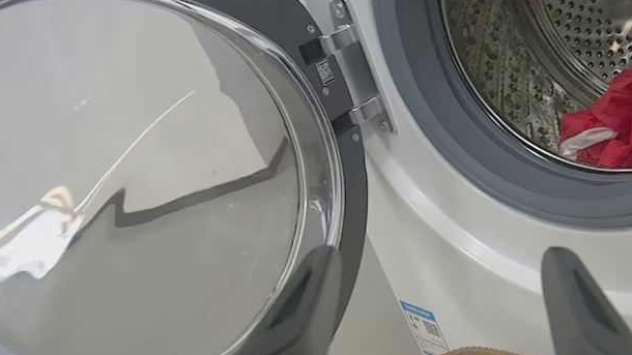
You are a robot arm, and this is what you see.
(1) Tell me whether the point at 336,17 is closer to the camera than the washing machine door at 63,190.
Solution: nope
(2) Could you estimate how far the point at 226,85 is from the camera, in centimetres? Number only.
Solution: 42.4
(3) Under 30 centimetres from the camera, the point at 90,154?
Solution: nope
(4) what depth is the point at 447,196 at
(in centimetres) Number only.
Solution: 48.9
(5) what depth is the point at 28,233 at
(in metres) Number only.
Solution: 0.350
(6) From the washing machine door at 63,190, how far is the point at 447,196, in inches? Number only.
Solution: 12.4
